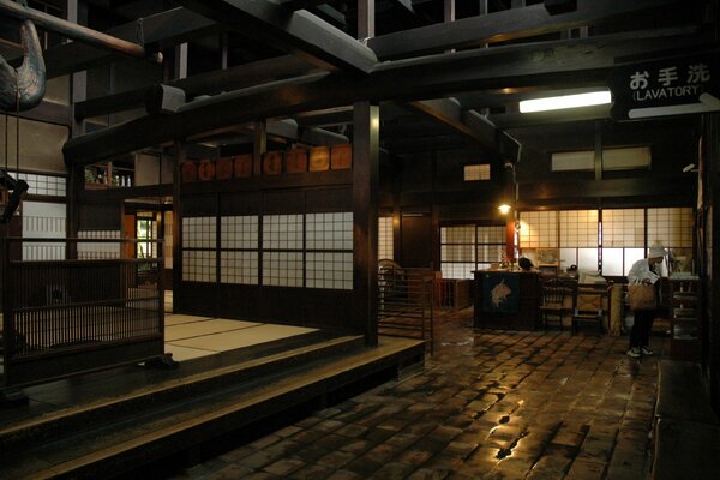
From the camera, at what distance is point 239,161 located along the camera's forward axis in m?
8.60

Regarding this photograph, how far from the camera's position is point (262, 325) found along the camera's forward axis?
7770mm

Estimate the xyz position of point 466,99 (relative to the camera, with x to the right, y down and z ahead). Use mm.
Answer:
(1707, -2267, 8438)

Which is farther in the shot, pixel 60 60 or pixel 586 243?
pixel 586 243

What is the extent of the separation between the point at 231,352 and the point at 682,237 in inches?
409

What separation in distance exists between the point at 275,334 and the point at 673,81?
5.19 metres

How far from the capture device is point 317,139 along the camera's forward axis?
11219 millimetres

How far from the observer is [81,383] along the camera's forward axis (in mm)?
4305

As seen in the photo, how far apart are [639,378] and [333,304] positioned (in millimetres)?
4018

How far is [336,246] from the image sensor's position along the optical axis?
735 cm

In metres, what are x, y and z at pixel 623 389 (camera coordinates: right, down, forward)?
(3.02, 1.71, 6.02)

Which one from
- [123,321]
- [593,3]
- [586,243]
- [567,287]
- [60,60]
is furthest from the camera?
[586,243]

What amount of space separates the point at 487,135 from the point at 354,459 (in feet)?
25.1

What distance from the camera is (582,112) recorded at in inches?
412

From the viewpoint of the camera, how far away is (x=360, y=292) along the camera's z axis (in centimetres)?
667

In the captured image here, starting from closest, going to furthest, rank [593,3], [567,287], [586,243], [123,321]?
[123,321]
[593,3]
[567,287]
[586,243]

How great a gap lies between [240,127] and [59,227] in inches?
177

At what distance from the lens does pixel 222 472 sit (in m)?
3.80

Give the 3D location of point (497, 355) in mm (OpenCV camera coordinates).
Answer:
(2033, 1713, 7766)

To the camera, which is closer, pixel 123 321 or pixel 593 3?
pixel 123 321

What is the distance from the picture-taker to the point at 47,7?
10148 mm

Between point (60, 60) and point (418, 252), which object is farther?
point (418, 252)

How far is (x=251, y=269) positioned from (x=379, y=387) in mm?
3260
